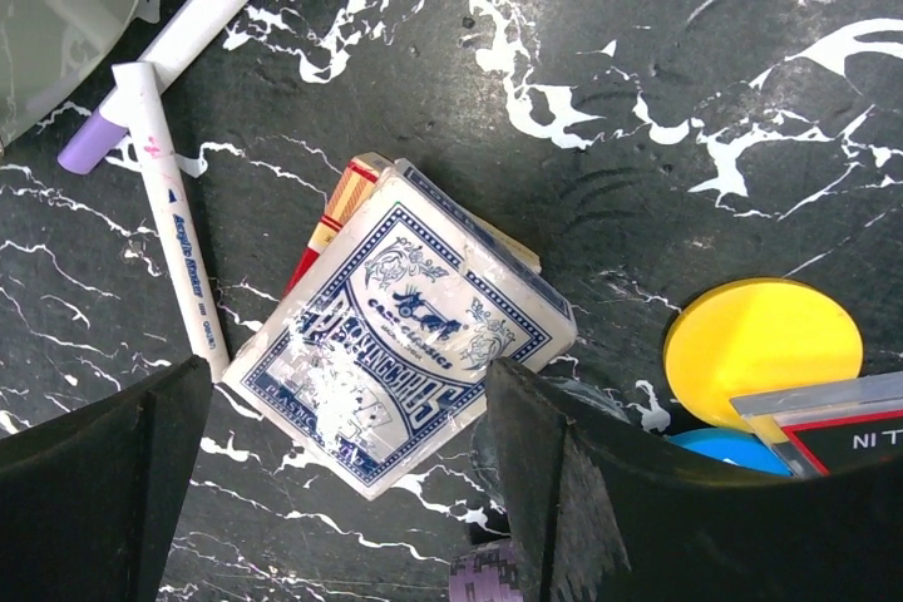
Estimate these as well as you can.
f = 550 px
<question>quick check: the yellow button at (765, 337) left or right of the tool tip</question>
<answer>right</answer>
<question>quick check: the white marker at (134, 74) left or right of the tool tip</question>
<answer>left</answer>
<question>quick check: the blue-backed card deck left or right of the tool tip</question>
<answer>right</answer>
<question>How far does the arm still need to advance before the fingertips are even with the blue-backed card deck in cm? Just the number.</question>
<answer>1.4</answer>
